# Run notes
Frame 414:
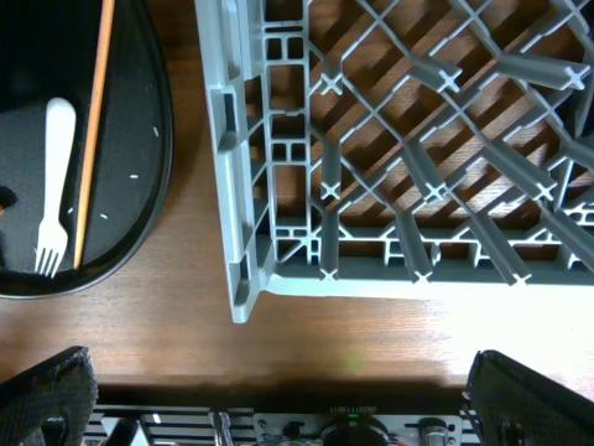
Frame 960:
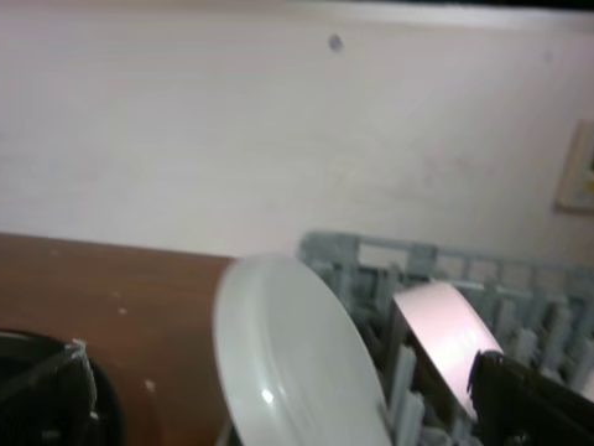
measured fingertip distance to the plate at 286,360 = 130 mm
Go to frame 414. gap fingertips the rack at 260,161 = 212 mm
